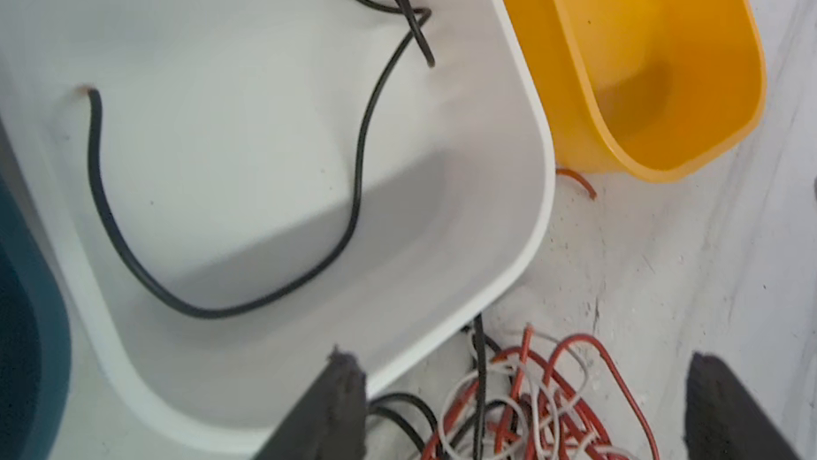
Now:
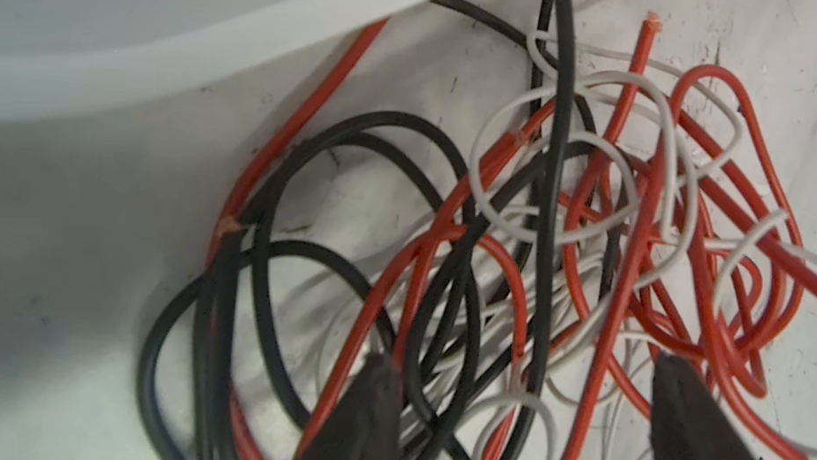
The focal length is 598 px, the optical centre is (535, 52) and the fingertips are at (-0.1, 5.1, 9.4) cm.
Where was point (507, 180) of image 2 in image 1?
[458, 427]
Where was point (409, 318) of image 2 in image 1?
out of view
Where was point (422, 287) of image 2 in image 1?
out of view
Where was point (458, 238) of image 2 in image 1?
out of view
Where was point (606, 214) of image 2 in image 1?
[514, 441]
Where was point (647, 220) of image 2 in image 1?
[533, 443]
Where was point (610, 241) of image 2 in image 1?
[517, 458]
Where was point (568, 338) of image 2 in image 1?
out of view
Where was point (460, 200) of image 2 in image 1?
[434, 443]
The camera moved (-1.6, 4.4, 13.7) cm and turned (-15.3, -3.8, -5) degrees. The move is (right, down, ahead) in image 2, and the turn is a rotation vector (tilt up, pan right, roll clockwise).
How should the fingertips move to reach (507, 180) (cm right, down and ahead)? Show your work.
In image 1: (458, 427)
Lens distortion: small, but non-square pixels can throw off triangulation
Estimated depth ≈ 13.1 cm
Right of the camera ≈ -0.6 cm
Down from the camera ≈ 2.6 cm
Offset = (right, down, depth) − fingertips = (-0.6, 2.6, 13.1) − (-0.1, 5.1, 9.4) = (-0.5, -2.5, 3.7) cm
Would closing now pinch that exact spot? no
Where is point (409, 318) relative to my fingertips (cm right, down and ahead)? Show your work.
In image 1: out of view, so can't triangulate
Estimated depth ≈ 12.3 cm
Right of the camera ≈ -2.6 cm
Down from the camera ≈ 5.1 cm
Offset = (right, down, depth) − fingertips = (-2.6, 5.1, 12.3) − (-0.1, 5.1, 9.4) = (-2.5, 0.0, 2.9) cm
Would closing now pinch that exact spot? no
